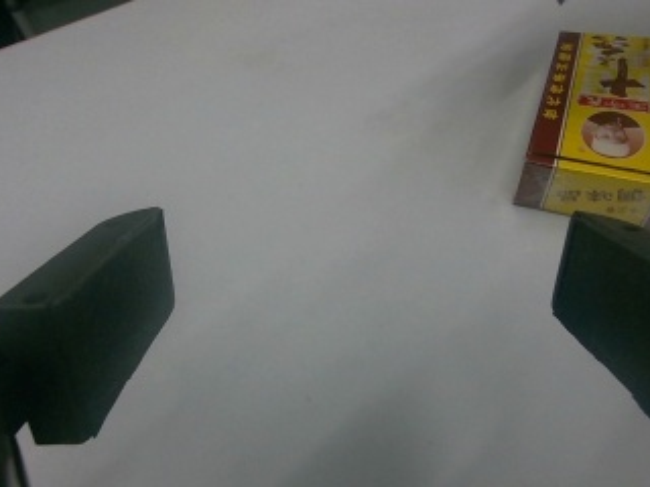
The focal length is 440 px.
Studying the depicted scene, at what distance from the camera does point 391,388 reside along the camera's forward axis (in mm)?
140

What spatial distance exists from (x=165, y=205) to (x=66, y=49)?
23.8cm

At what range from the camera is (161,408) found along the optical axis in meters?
0.144

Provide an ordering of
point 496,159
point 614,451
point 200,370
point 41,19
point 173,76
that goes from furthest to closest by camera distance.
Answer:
1. point 41,19
2. point 173,76
3. point 496,159
4. point 200,370
5. point 614,451

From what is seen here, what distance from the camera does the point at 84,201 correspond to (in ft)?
0.727

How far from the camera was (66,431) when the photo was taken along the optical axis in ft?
0.223

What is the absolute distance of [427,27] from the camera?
0.317 m

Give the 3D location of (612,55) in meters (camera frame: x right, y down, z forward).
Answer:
(0.143, -0.093, 0.214)

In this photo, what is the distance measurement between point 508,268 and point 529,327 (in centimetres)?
2.6

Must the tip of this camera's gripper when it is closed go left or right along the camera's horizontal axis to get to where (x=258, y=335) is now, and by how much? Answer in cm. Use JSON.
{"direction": "left", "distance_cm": 3.6}

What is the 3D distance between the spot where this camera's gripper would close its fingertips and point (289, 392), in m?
0.061

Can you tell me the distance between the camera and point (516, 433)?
0.414ft

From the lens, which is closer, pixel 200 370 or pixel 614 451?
pixel 614 451

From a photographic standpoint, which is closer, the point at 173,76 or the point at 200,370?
the point at 200,370

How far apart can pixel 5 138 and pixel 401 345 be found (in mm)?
273

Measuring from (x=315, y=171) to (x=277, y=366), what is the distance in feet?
0.341

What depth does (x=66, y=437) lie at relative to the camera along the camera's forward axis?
68 millimetres

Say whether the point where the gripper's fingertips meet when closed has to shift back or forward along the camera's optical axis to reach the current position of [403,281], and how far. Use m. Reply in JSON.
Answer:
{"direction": "forward", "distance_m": 0.056}

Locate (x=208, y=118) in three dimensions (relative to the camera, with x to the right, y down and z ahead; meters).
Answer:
(-0.069, -0.074, 0.264)

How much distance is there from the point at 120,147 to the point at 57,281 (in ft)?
0.682

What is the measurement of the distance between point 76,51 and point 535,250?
36.8cm

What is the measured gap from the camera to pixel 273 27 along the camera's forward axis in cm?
34.5

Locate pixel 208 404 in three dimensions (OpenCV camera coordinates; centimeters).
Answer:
(-3.8, 5.2, 14.3)

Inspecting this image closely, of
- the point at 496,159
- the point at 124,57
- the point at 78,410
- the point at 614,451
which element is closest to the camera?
the point at 78,410

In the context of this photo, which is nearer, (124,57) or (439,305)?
(439,305)

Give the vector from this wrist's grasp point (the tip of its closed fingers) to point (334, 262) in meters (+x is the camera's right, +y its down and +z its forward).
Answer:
(-0.008, 0.006, 0.066)

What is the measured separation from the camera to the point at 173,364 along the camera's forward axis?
154mm
